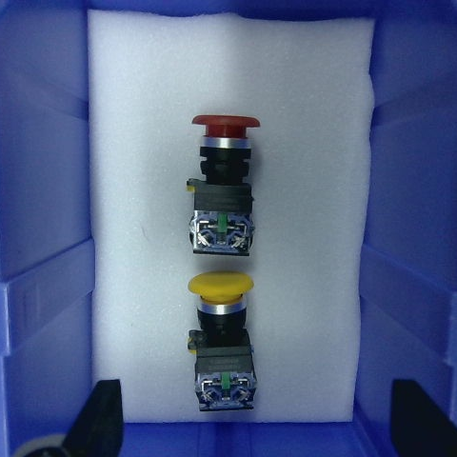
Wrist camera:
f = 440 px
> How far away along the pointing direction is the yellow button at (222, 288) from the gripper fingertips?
about 95 millimeters
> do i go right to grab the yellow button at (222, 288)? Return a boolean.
false
